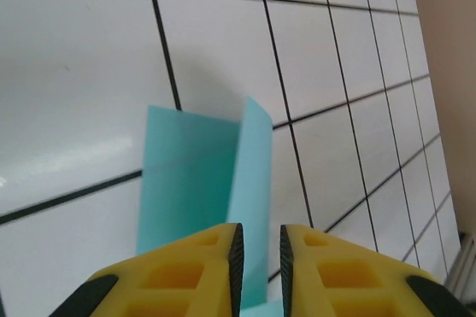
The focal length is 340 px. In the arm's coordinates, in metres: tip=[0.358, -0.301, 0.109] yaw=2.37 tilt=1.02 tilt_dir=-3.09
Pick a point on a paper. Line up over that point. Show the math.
Paper: at (190, 182)
Spot straight below the gripper: (106, 217)
Offset right in the image ≈ 0.048 m
Offset up in the image ≈ 0.017 m
Image right, in the arm's axes = (cos(yaw), sin(yaw)) = (cos(2.37), sin(2.37)) = (-0.717, 0.697)
Image up, in the arm's axes = (-sin(yaw), cos(yaw)) = (-0.697, -0.717)
Move = offset right * image right + offset up * image up = 0.048 * (-0.717, 0.697) + 0.017 * (-0.697, -0.717) = (-0.046, 0.021) m
Goal = tip + move = (0.358, -0.301) + (-0.046, 0.021) = (0.312, -0.280) m
Distance to move = sqrt((-0.046)^2 + 0.021^2) = 0.051 m
Lined up already (within 0.02 m)? 0.051 >= 0.02, so no
